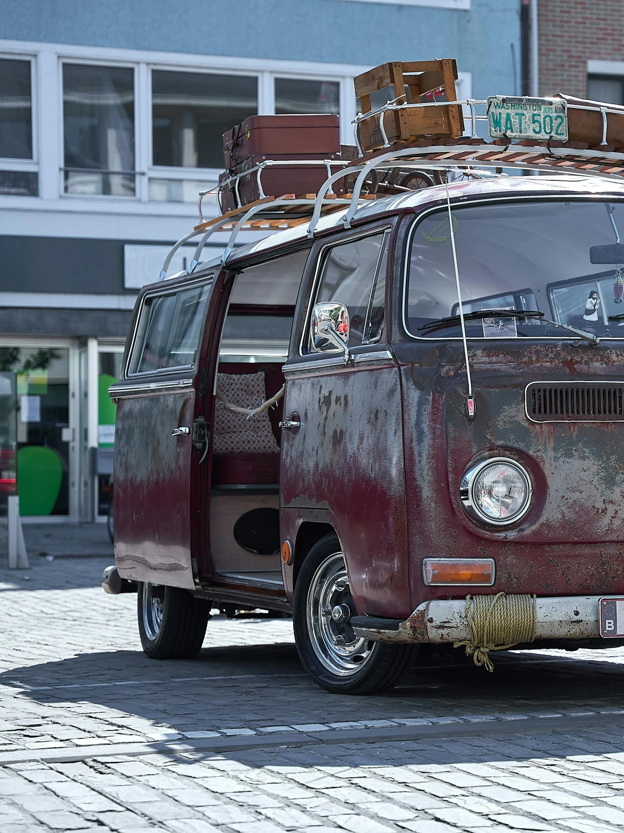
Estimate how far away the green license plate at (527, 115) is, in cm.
757.8
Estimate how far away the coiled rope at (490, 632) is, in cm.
635.5
